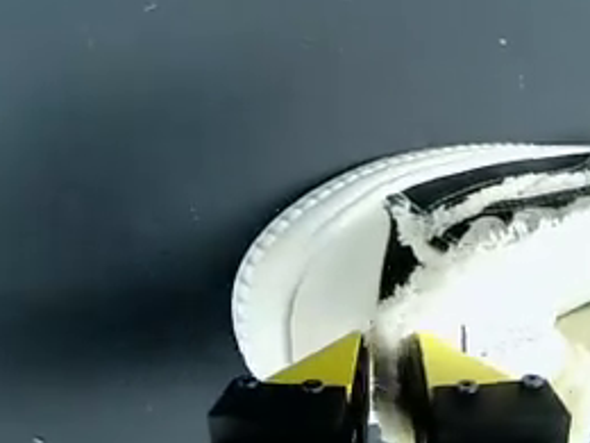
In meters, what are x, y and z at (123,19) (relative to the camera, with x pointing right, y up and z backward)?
(-0.076, 0.082, -0.183)

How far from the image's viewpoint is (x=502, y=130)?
20.4 cm

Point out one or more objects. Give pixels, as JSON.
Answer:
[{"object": "fleecy tongue", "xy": [468, 314]}]

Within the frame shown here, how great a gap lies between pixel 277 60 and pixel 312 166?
47mm

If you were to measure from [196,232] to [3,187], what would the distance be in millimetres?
90

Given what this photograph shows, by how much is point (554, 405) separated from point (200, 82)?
0.554 ft

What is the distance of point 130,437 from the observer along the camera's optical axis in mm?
194

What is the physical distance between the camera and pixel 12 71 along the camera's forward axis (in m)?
0.178

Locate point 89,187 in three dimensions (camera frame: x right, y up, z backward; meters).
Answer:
(-0.086, 0.012, -0.186)

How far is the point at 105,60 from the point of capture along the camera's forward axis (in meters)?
0.183

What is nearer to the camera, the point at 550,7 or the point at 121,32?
the point at 121,32

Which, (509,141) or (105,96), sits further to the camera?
(509,141)

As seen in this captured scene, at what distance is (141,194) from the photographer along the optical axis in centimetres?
18.9

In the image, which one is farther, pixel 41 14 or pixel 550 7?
pixel 550 7

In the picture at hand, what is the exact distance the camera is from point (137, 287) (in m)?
0.190

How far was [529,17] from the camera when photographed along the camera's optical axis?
203 millimetres

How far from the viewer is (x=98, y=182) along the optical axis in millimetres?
186

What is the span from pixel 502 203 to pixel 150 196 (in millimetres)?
134
